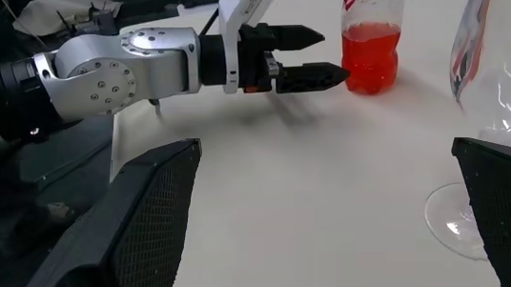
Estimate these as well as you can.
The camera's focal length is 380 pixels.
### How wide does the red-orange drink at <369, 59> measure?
About 5.7 cm

